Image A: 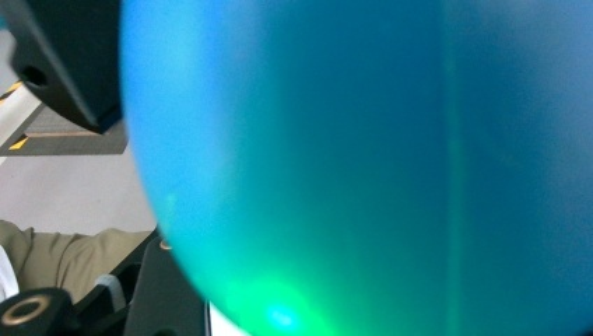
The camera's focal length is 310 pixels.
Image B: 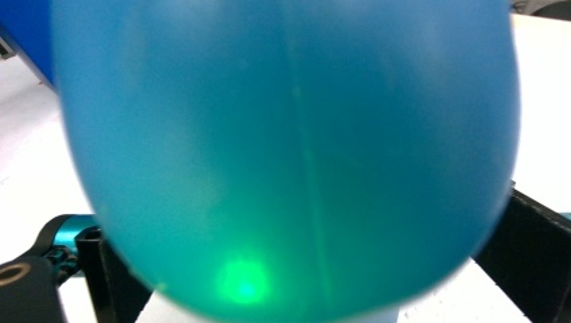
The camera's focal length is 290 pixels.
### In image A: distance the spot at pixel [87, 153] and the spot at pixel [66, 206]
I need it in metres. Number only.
0.26

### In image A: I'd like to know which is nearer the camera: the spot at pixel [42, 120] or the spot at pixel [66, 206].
spot at pixel [66, 206]

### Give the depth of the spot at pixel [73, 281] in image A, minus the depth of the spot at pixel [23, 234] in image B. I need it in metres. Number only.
0.17

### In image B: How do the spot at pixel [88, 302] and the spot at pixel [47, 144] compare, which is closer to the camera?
spot at pixel [88, 302]

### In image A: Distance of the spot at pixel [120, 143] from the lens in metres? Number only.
1.25

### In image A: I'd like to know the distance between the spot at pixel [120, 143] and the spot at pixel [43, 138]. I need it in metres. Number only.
0.36

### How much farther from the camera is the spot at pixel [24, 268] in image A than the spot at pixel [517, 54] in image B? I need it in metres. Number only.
0.11

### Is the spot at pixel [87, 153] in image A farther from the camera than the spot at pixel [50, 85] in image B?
yes

